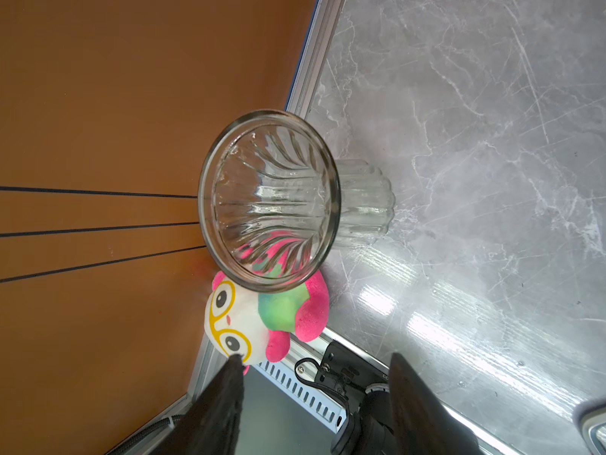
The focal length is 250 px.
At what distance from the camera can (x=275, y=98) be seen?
0.40 meters

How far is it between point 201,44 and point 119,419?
0.47m

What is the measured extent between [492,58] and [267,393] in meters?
0.52

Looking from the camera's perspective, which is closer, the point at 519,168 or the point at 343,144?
the point at 519,168

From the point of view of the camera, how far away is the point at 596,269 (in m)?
0.23

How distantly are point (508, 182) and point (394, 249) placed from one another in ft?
0.45

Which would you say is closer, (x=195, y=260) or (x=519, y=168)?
(x=519, y=168)

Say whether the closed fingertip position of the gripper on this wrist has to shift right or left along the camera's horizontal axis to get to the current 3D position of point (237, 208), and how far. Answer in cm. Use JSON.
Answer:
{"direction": "left", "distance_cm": 4.6}

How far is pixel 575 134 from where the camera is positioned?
233 mm

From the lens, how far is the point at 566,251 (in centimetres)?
24.2

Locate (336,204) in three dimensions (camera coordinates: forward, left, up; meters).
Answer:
(0.128, -0.017, 0.011)

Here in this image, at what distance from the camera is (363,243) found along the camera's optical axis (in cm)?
33.6

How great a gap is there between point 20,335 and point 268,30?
401 mm

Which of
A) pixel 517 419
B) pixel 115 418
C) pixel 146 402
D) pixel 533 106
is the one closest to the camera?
pixel 533 106

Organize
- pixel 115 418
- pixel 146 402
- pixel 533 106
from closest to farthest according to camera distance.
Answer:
pixel 533 106 → pixel 115 418 → pixel 146 402

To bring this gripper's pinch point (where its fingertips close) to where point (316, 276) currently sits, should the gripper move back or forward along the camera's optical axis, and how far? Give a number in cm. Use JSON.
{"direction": "forward", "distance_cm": 23.7}

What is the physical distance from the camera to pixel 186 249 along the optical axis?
365 millimetres

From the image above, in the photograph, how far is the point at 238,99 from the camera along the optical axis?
337 millimetres

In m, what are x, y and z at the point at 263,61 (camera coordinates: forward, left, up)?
(0.348, 0.054, 0.212)

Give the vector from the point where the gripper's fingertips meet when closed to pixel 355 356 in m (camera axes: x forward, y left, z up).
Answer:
(0.259, -0.069, -0.119)

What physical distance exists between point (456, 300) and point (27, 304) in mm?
420

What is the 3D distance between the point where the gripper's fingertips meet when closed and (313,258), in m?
0.06

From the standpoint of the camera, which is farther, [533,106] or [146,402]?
[146,402]

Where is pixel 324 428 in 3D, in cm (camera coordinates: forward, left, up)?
(37.6, -3.3, -27.4)

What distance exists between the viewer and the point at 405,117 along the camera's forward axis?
0.30 metres

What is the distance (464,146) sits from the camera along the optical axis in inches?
10.87
